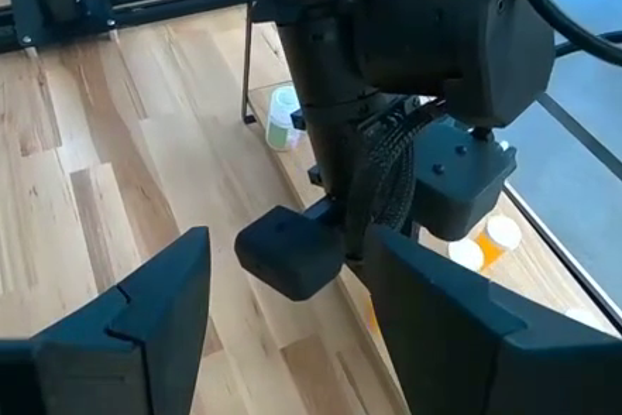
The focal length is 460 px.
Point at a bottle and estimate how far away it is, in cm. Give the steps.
Pixel: (281, 136)
Edges: (283, 86), (283, 150)
Size in the image = 150 - 86 = 64 px
Physical size ~ 6.5 cm
Distance = focal length * physical size / size in the image = 460 * 6.5 / 64 = 46.7 cm
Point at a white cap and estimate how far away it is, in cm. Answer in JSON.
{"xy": [504, 233], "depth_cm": 35.4}
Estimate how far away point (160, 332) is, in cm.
6.4
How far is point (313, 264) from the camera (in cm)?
25.4
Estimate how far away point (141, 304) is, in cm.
6.7
